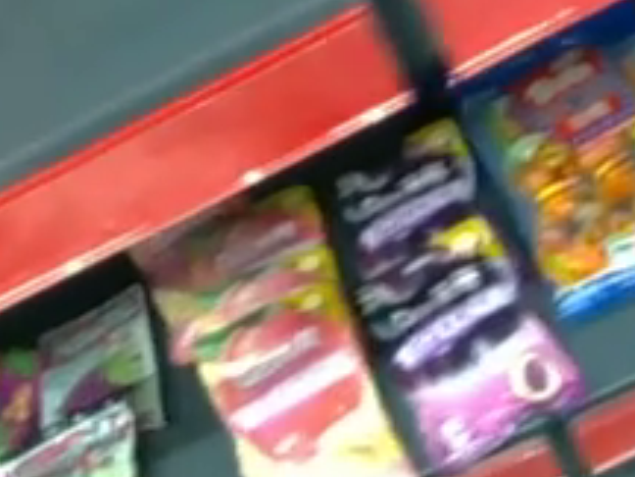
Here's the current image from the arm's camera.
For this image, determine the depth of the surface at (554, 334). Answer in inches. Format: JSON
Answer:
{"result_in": 26.4}
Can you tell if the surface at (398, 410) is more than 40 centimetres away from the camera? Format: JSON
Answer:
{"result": true}
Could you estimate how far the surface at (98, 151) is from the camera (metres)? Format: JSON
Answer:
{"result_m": 0.332}
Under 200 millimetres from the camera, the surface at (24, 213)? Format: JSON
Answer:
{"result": false}
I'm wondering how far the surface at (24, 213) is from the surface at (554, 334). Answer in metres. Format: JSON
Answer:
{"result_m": 0.430}
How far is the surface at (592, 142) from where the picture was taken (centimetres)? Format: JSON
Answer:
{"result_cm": 70.5}
